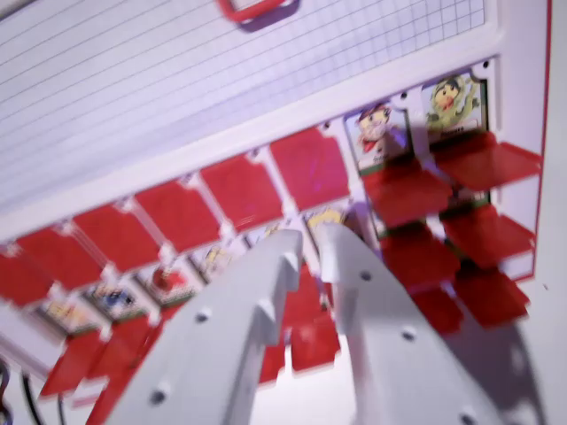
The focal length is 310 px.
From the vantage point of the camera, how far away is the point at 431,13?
0.10m

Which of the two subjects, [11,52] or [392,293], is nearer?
[392,293]

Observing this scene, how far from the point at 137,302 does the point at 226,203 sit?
9.1 cm

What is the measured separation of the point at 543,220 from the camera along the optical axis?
0.16m

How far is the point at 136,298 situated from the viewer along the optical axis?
0.17m

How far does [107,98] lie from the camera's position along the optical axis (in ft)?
0.37

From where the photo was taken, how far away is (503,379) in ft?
0.63

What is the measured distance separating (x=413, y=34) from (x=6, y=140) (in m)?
0.16

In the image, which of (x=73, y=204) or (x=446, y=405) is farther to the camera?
(x=73, y=204)

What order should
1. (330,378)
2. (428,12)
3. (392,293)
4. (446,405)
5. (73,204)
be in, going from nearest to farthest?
(446,405)
(392,293)
(428,12)
(73,204)
(330,378)

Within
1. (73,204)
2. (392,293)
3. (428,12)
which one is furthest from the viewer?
(73,204)

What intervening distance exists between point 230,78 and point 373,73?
0.171ft

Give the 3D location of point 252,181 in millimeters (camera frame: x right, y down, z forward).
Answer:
(-14, -9, 131)

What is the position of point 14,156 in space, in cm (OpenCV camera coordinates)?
(-10.9, -1.8, 12.3)

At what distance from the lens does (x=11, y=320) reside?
170mm

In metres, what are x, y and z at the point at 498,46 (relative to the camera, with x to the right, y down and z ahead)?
(0.075, -0.054, 0.107)

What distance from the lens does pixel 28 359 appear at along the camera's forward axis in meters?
0.19

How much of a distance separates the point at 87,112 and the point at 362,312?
11.9 cm

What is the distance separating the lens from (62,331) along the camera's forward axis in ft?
0.59

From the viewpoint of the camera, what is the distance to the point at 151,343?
163 mm

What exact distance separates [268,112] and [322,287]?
95 mm
